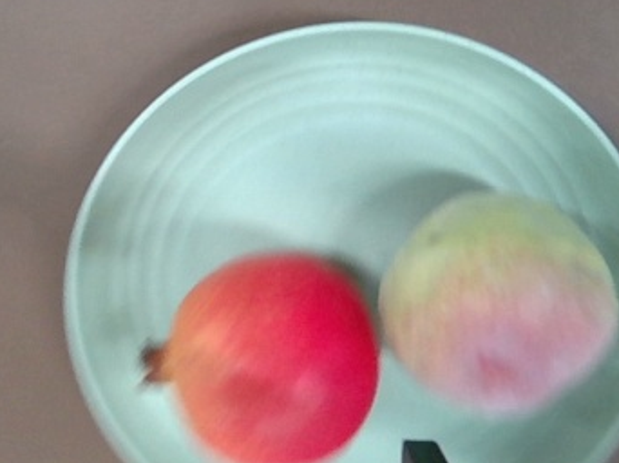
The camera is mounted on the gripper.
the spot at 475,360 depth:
23.2 cm
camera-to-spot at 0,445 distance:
32.3 cm
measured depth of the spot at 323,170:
27.4 cm
